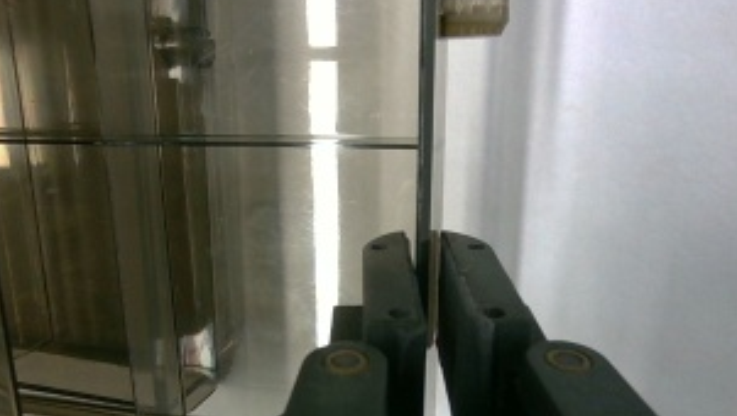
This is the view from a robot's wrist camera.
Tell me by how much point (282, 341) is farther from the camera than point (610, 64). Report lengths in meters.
About 0.036 metres.

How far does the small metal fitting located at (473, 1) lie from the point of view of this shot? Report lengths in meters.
0.076 metres.

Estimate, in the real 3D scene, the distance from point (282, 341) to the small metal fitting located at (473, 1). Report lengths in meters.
Approximately 0.123 metres.

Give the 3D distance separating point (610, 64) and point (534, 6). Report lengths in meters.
About 0.024 metres.

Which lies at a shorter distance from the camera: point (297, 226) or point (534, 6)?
Pretty sure it's point (534, 6).

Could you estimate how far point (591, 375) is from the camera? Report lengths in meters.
Point (591, 375) sits about 0.065 metres away.

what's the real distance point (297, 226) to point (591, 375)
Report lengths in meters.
Approximately 0.108 metres.

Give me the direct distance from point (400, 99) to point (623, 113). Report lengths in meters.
I get 0.057 metres.

